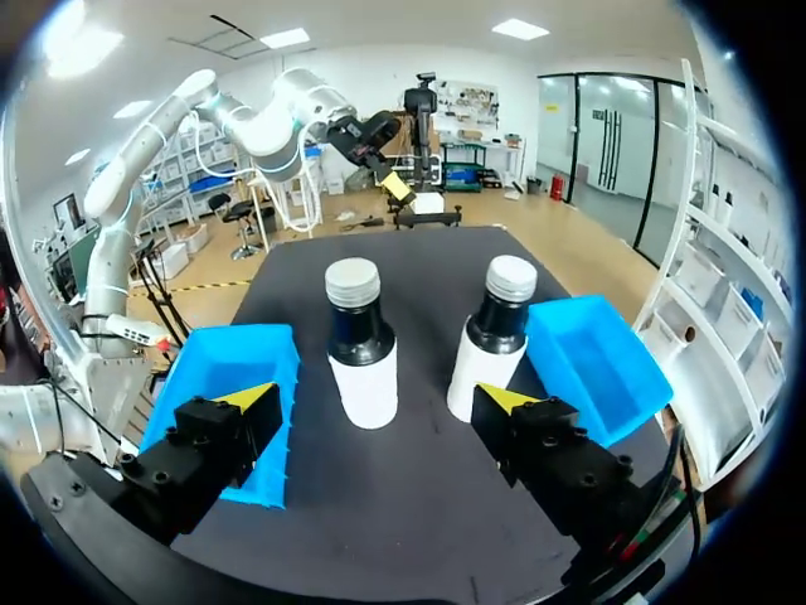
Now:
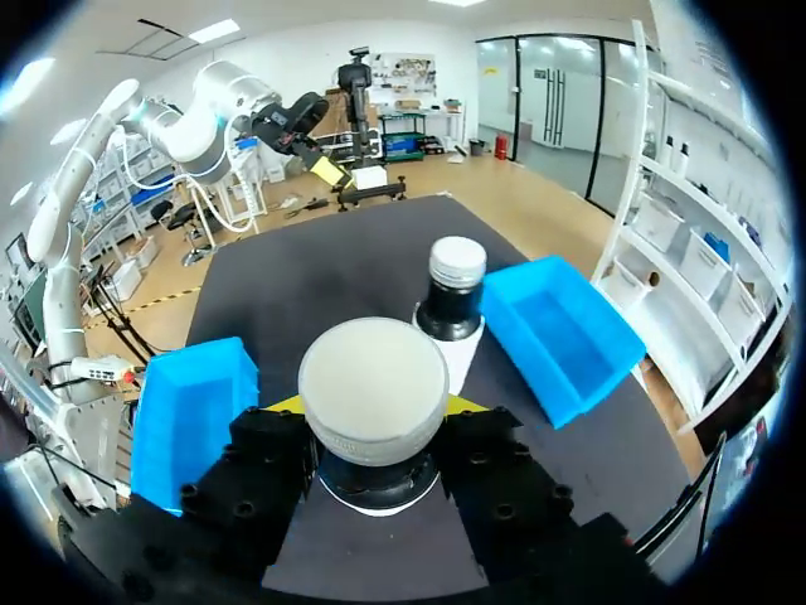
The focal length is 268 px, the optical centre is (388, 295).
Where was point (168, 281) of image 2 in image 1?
[214, 270]
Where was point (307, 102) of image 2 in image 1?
[381, 120]
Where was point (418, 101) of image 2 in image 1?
[480, 132]
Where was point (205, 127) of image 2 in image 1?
[282, 128]
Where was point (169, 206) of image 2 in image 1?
[226, 199]
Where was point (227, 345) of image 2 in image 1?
[276, 331]
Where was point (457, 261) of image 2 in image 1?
[512, 276]
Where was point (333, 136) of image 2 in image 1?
[395, 158]
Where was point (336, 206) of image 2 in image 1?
[392, 226]
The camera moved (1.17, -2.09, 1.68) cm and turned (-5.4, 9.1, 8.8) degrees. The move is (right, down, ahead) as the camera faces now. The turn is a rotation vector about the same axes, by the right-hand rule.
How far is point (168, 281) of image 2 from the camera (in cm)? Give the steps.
Same point in image 1: (214, 270)
Lens distortion: too large to triangulate
Depth by eye ≈ 177.0 cm
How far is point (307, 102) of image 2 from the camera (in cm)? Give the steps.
Same point in image 1: (381, 120)
Lens distortion: too large to triangulate
Depth by eye ≈ 30.9 cm
